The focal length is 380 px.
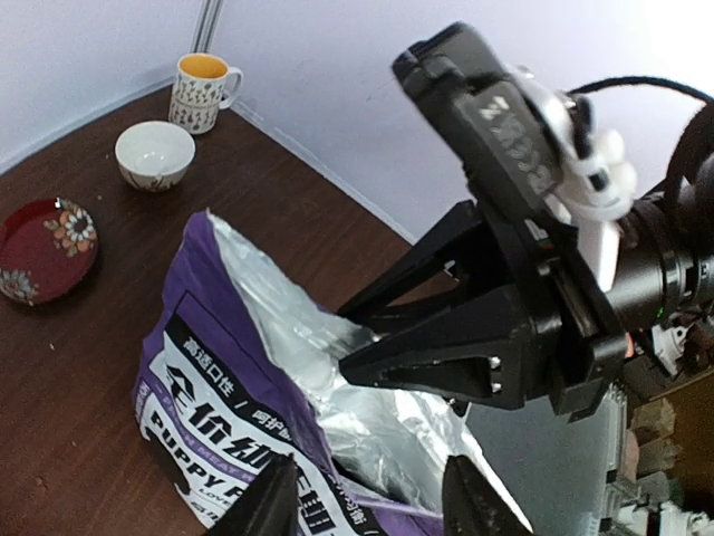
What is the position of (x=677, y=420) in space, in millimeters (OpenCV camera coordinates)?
(2196, 1001, 1898)

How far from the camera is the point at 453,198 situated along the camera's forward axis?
0.670m

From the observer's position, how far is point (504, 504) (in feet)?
0.214

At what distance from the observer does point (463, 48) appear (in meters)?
0.083

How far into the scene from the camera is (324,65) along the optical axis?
0.595 m

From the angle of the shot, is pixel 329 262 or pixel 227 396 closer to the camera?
pixel 227 396

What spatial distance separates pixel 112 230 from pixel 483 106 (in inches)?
20.05

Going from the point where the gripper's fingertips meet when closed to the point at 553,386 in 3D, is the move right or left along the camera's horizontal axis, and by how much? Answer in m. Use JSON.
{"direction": "right", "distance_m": 0.069}

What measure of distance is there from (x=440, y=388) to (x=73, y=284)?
1.413 ft

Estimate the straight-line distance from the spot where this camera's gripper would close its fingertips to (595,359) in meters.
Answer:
0.077

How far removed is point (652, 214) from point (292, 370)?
0.168m

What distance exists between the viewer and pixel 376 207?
74.2 centimetres

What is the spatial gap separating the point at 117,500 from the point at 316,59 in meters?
0.715

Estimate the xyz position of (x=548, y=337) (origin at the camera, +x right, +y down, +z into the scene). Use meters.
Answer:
(0.060, 0.019, 0.113)

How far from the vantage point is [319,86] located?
62.6 cm

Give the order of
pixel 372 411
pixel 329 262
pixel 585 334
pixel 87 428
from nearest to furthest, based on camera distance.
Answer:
1. pixel 585 334
2. pixel 372 411
3. pixel 87 428
4. pixel 329 262

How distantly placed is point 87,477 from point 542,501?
656 millimetres

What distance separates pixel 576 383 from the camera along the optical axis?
114 millimetres

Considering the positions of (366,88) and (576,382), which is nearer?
(576,382)

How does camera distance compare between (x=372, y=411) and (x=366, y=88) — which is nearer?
(x=372, y=411)

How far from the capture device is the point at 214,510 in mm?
230

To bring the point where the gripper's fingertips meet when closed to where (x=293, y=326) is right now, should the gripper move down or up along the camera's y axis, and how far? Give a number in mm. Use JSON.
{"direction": "up", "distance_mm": 34}

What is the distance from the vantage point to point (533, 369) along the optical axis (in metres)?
0.124

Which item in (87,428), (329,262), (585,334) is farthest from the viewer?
(329,262)

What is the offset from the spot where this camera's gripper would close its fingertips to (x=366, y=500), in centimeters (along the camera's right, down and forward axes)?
(-0.2, 5.6, 6.9)

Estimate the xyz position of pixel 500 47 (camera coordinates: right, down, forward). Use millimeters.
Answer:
(202, -350, 471)

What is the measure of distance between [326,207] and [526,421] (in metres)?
0.514
